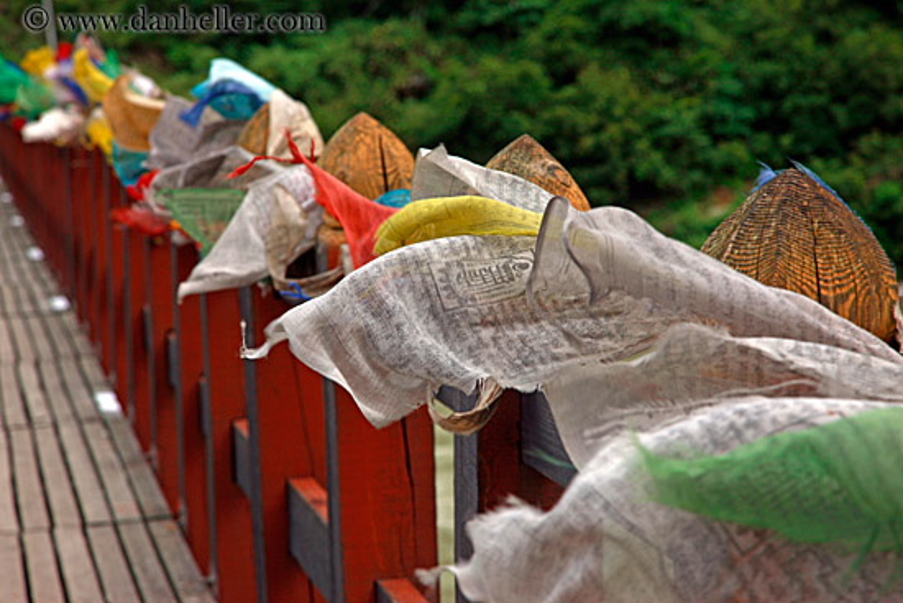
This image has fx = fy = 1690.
Quick one: depth of the yellow cloth at column 453, row 220? Roughly is fine.
about 8ft
